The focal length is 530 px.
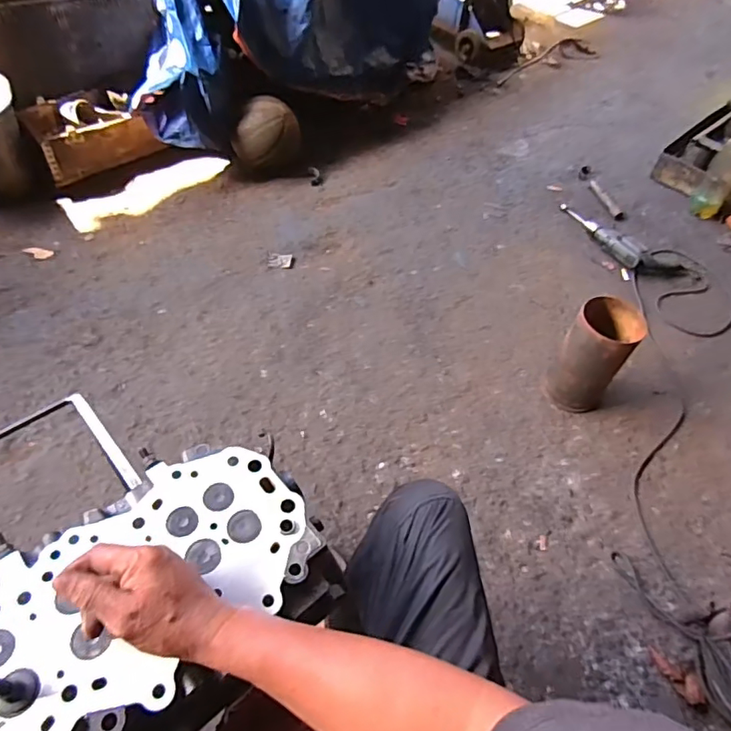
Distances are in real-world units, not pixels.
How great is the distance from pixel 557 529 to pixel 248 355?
31.62 inches

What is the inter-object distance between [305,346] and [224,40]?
104.8cm

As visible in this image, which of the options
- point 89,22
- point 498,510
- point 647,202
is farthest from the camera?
point 647,202

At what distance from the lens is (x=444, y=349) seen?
1.371m

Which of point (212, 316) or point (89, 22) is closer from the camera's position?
point (212, 316)

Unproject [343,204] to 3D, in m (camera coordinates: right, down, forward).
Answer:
(-0.072, -0.516, 1.684)

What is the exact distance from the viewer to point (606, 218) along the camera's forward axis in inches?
70.19

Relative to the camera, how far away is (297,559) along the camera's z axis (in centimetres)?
49.2

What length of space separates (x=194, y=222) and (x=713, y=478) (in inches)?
61.22

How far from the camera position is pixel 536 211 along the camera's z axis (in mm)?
1764

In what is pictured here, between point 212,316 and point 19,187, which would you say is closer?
point 212,316

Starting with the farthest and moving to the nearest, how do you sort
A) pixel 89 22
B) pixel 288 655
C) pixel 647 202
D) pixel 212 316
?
pixel 647 202, pixel 89 22, pixel 212 316, pixel 288 655

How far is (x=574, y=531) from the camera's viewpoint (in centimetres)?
109.1

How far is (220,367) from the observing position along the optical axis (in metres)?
1.277

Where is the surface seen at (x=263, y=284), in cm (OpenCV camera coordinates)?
(-29.0, -22.9, 149.8)

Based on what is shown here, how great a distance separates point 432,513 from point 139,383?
0.908m

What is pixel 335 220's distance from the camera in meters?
1.648

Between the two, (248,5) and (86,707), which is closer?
(86,707)

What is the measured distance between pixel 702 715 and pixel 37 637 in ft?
3.513

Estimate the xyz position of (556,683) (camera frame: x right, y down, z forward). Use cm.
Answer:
(33.6, 56.0, 92.6)

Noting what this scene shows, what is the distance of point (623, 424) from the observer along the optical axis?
4.147 feet

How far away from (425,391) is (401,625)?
2.511 feet

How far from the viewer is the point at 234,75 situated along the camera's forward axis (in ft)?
5.472
